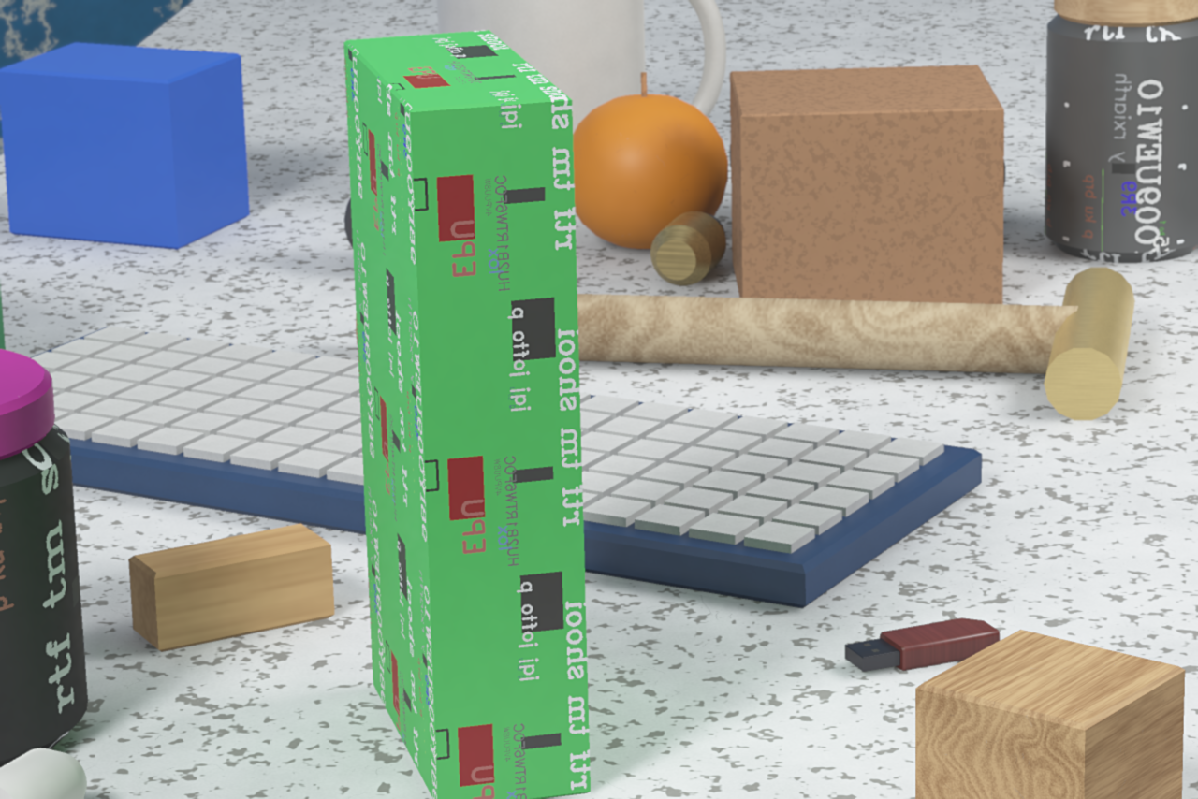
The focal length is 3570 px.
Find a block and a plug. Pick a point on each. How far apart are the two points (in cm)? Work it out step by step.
Block: pixel (231, 587), depth ≈ 105.4 cm
Plug: pixel (923, 645), depth ≈ 102.0 cm
Difference across the image ≈ 20.1 cm
Depth difference = 105.4 − 102.0 = 3.4 cm
Total distance = √(difference across the image² + depth difference²) = √(20.1² + 3.4²) = 20.4 cm
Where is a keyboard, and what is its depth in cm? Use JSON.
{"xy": [638, 464], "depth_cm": 115.5}
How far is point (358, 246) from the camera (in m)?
0.972
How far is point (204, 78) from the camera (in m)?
1.511
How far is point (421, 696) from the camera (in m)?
0.941
